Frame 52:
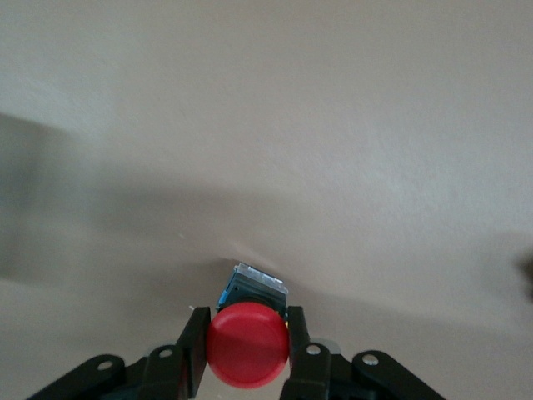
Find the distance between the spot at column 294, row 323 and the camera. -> 0.141 m
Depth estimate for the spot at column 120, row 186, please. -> 0.220 m
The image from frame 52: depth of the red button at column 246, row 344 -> 0.153 m
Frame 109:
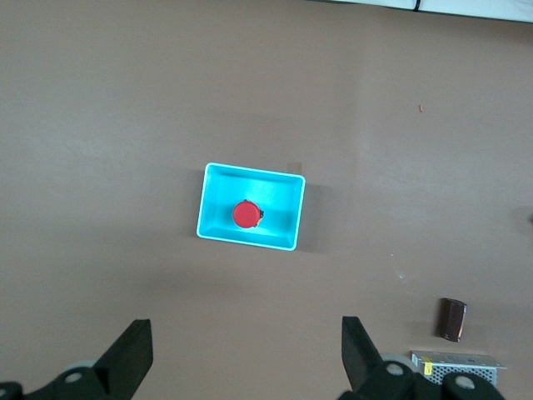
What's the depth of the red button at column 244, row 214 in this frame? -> 0.459 m
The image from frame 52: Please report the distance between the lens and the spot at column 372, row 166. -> 0.220 m
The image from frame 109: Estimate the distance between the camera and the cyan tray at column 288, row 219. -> 0.535 m
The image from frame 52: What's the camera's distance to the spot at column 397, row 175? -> 0.221 m
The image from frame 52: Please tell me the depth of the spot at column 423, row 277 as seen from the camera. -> 0.227 m
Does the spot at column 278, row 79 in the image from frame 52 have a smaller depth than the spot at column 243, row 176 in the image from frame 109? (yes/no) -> yes
